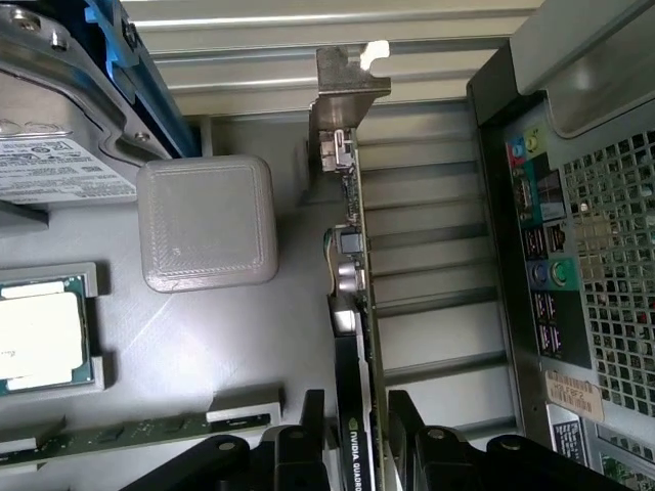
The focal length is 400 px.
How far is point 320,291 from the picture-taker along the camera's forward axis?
226mm

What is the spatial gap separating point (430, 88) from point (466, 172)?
56 millimetres

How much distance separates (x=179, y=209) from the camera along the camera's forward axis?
0.084 meters

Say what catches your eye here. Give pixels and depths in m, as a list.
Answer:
- gpu (353, 338): 0.147 m
- square silver processor chip (37, 342): 0.194 m
- ribbed silver metal tabletop (440, 257): 0.238 m
- silver metal end bracket (344, 92): 0.102 m
- grey square plastic block (208, 223): 0.085 m
- long thin green memory stick (133, 434): 0.194 m

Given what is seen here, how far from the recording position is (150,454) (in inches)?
8.16

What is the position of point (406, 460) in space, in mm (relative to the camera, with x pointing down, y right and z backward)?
(58, 22, -109)

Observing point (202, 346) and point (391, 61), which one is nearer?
point (202, 346)

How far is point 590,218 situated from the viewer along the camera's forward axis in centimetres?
17.7

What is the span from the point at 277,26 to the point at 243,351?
7.54 inches

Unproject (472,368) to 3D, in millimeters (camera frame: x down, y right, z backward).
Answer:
(69, 85, -235)

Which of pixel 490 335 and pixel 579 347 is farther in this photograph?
pixel 490 335

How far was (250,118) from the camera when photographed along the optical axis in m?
0.233

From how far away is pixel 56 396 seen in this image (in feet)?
0.645

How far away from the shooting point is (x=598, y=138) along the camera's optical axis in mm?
168

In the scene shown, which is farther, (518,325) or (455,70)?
(455,70)

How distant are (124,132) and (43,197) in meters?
0.088

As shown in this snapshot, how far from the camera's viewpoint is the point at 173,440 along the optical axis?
186 mm

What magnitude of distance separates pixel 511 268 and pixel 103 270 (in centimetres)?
22.2
